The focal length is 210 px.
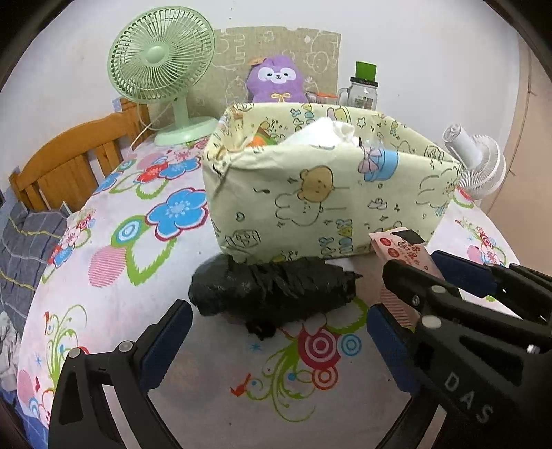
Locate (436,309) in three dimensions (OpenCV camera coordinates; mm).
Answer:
(59, 26, 60)

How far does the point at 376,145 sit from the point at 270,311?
0.778ft

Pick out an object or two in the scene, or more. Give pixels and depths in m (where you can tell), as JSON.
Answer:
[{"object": "green desk fan", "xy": [162, 76], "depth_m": 0.256}, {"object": "purple plush", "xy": [276, 81], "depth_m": 0.387}, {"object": "green lid", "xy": [365, 71], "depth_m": 0.350}, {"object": "wooden chair", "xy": [69, 162]}, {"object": "pale yellow fabric storage box", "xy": [331, 193], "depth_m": 0.120}]

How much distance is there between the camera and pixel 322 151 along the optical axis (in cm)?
10.2

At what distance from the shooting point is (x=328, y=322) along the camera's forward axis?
0.140m

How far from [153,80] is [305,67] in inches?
15.94

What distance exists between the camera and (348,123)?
0.729ft

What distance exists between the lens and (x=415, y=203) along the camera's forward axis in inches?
5.27

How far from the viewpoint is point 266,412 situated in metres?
0.097

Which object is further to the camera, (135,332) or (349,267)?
(349,267)

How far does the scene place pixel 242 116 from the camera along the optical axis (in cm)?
20.3

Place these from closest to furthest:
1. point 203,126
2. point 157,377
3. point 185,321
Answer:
1. point 157,377
2. point 185,321
3. point 203,126

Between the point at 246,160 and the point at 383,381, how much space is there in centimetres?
15.8

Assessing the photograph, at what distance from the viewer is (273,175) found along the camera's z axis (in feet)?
0.348

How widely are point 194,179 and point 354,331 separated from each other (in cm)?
27.0

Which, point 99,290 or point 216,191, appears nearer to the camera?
point 216,191

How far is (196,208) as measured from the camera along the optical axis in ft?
0.748

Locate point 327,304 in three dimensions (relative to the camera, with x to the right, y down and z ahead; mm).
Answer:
(32, 42, 133)
